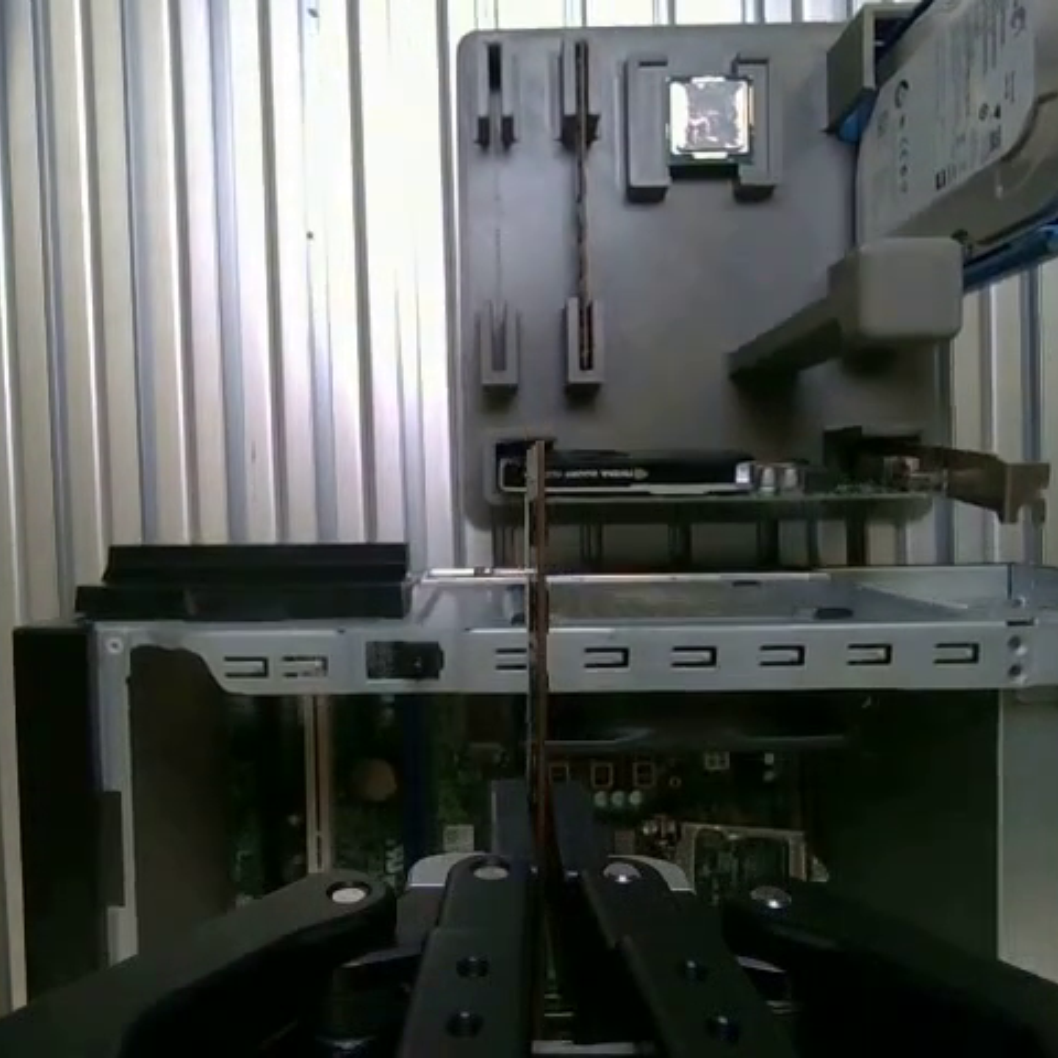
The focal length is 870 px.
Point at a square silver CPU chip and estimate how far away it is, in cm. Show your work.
Position in the image: (710, 109)
Opposite edges: (710, 76), (710, 162)
Span in pixels = 162 - 76 = 86 px
Physical span ≈ 3.5 cm
Distance = focal length * physical span / span in pixels = 870 * 3.5 / 86 = 35.4 cm
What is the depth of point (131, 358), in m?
0.387
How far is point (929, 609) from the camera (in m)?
0.245
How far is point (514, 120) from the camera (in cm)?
37.4
